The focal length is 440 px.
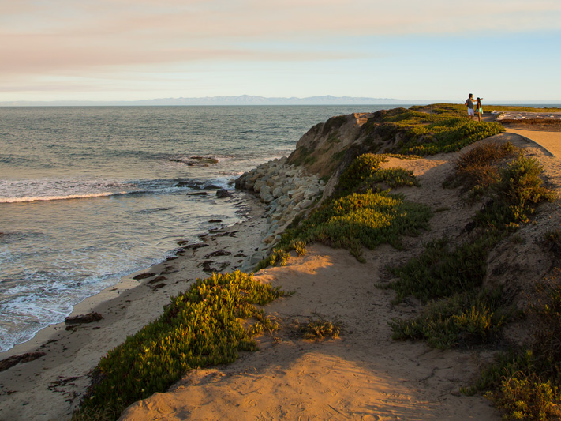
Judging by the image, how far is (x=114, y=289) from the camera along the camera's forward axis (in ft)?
41.2

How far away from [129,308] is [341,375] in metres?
7.54

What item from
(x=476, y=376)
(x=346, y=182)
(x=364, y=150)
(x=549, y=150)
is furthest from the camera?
(x=364, y=150)

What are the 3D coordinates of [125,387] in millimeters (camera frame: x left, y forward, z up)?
(1950, 5698, -2237)

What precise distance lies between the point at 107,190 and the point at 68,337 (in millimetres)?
18939

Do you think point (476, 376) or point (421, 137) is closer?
point (476, 376)

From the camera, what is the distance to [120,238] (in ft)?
57.3

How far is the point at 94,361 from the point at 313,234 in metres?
5.09

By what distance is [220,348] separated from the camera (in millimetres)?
5977

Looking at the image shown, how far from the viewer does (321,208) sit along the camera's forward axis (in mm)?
13056

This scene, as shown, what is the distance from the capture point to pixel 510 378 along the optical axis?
421cm

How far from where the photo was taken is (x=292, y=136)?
69.3 m

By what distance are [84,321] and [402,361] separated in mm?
8007

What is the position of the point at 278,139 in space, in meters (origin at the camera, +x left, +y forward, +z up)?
(0.28, 65.00, 10.39)

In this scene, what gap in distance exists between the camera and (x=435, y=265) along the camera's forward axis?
27.1 ft

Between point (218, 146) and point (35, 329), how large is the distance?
46.0m

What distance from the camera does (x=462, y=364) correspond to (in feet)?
17.0

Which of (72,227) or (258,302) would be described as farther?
(72,227)

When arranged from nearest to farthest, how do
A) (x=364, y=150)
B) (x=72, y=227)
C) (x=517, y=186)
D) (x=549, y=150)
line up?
(x=517, y=186) < (x=549, y=150) < (x=72, y=227) < (x=364, y=150)

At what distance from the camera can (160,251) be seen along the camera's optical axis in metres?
15.8

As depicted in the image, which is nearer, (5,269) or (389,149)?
(5,269)

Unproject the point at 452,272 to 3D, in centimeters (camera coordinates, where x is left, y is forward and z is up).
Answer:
(-305, 773, -109)

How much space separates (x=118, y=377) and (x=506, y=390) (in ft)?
15.1
